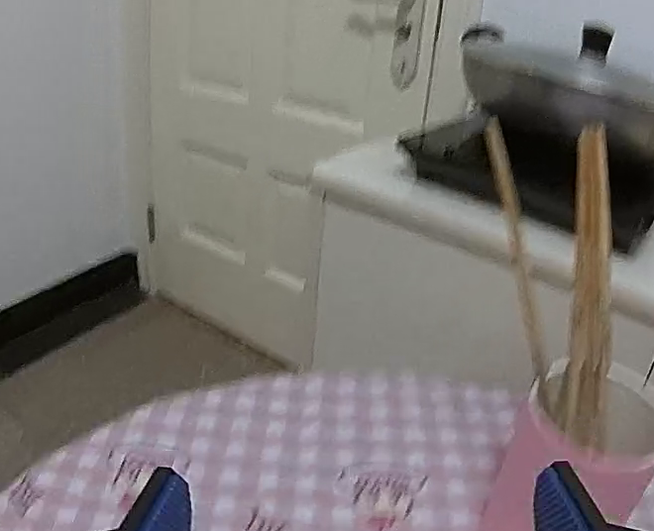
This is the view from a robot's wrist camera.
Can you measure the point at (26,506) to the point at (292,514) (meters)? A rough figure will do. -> 0.17 m.
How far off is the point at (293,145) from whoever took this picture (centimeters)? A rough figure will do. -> 131 cm.
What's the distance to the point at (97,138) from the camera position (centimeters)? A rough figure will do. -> 158 cm.
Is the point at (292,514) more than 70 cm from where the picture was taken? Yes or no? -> No.
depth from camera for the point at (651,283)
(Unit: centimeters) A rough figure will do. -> 50 cm.
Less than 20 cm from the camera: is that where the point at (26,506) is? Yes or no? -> No.
